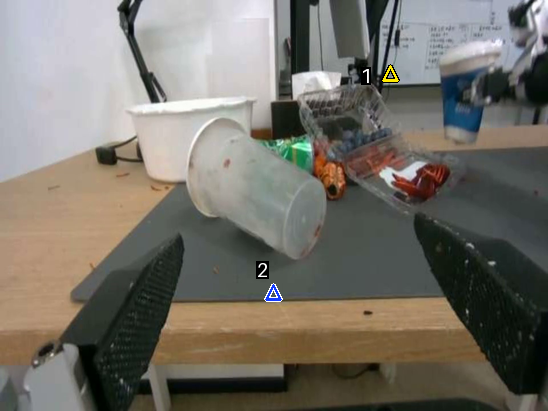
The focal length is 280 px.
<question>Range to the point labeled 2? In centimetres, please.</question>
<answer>21.8</answer>
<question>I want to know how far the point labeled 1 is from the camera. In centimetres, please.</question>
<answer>235.4</answer>
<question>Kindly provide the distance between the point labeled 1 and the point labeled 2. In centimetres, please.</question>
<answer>252.8</answer>
